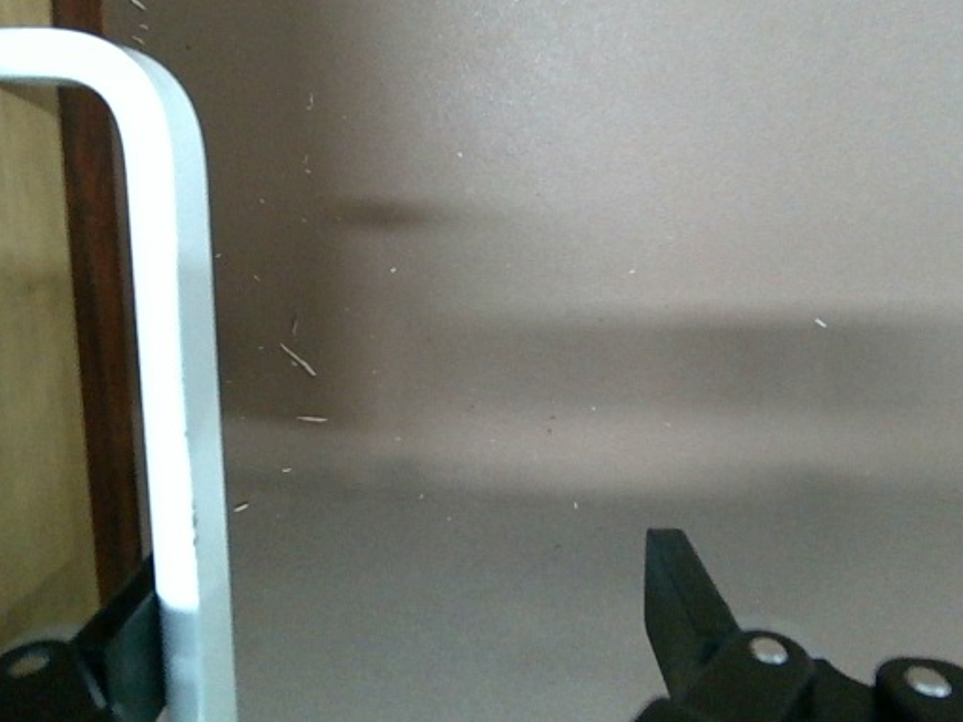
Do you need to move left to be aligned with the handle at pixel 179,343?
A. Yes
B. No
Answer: A
